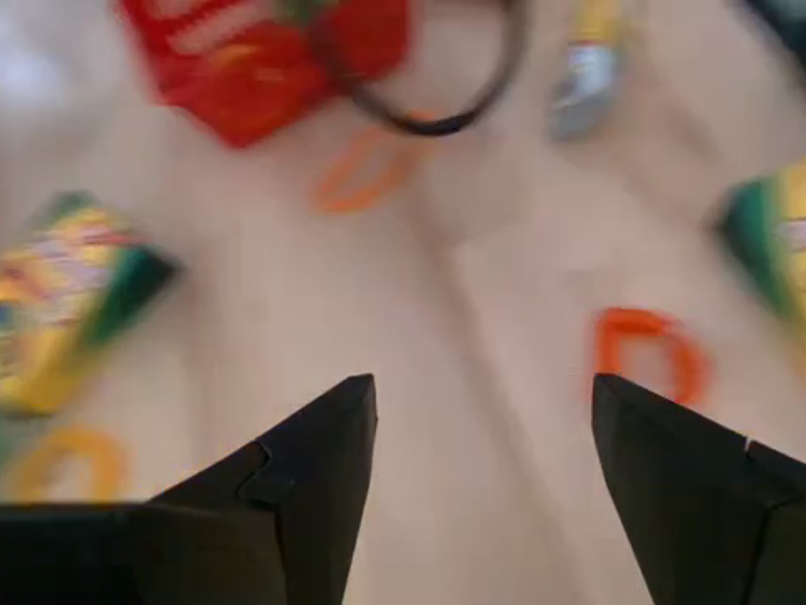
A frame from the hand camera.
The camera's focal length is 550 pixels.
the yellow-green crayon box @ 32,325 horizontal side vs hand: left
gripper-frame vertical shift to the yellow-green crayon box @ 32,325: down: 4.0 centimeters
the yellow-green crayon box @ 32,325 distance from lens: 25.6 centimeters
